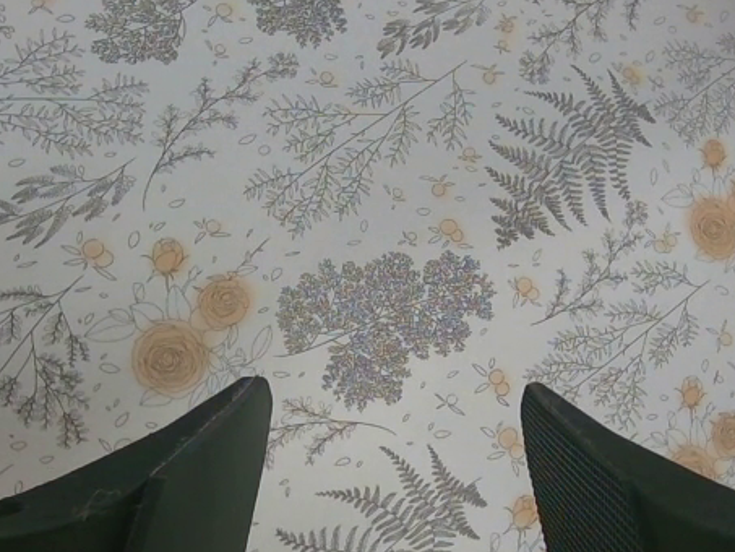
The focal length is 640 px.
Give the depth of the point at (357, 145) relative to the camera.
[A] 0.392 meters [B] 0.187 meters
[A]
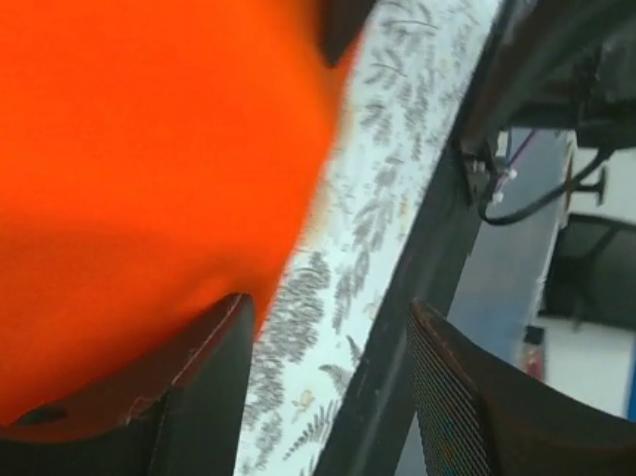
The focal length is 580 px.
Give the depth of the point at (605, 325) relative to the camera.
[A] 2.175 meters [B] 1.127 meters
[A]
